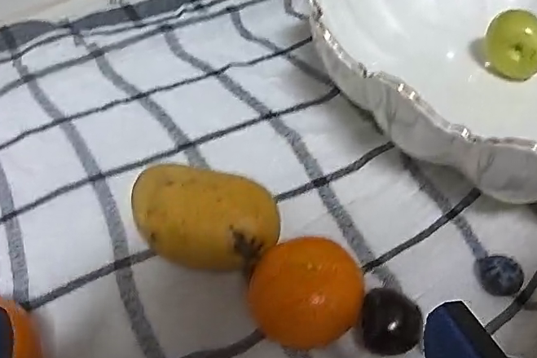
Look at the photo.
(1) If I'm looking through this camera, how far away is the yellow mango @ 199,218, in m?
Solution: 0.206 m
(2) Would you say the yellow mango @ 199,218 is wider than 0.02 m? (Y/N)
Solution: Y
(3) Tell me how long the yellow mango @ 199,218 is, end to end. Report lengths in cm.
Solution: 6.7 cm
